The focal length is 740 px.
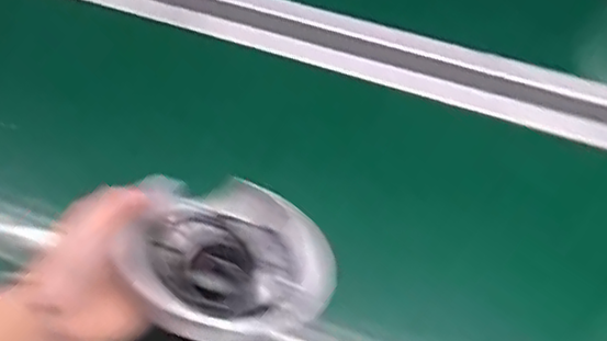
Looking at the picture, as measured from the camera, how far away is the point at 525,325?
1042mm

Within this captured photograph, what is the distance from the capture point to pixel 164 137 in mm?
1047

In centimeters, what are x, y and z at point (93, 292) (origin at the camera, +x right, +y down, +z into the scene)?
(-11.1, 6.4, 37.8)

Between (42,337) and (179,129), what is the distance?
2.344ft

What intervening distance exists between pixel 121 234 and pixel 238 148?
2.246 feet

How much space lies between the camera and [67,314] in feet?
1.189

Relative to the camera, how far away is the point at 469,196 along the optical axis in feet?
3.483

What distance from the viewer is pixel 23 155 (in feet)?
3.451

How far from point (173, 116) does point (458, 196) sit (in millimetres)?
412

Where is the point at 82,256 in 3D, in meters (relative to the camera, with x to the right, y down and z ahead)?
(-0.116, 0.045, 0.376)

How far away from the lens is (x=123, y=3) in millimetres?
937

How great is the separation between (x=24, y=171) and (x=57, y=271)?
0.762 meters

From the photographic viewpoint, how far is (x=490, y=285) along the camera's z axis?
1082 mm

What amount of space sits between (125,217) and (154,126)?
2.097 ft

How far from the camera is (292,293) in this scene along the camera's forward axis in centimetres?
41.4

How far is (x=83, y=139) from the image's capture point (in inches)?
42.12

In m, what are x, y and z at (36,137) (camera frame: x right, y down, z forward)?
(-0.389, -0.048, 1.054)
